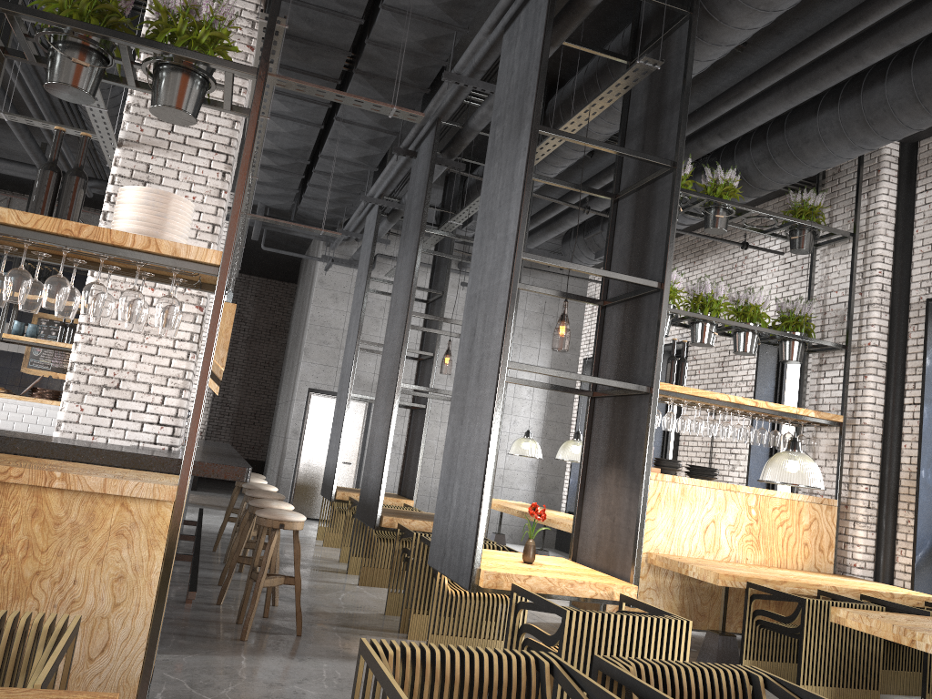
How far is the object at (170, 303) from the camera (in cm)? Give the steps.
Edges: (172, 277), (170, 337)
Physical size ≈ 28.2 cm
Size in pixels = √((172 − 170)² + (337 − 277)²) = 60 px
Focal length ≈ 810 px
Distance from the camera = focal length × physical size / size in pixels = 810 × 28.2 / 60 = 380.7 cm
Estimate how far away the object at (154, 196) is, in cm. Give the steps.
Edges: (117, 195), (193, 202)
Physical size ≈ 34.9 cm
Size in pixels = √((193 − 117)² + (202 − 195)²) = 76 px
Distance from the camera = focal length × physical size / size in pixels = 810 × 34.9 / 76 = 372.0 cm
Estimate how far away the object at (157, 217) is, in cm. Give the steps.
Edges: (113, 217), (192, 217)
Physical size ≈ 36.2 cm
Size in pixels = 192 − 113 = 79 px
Distance from the camera = focal length × physical size / size in pixels = 810 × 36.2 / 79 = 371.2 cm
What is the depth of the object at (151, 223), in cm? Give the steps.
Edges: (111, 224), (191, 224)
Physical size ≈ 36.6 cm
Size in pixels = 191 − 111 = 80 px
Distance from the camera = focal length × physical size / size in pixels = 810 × 36.6 / 80 = 370.6 cm
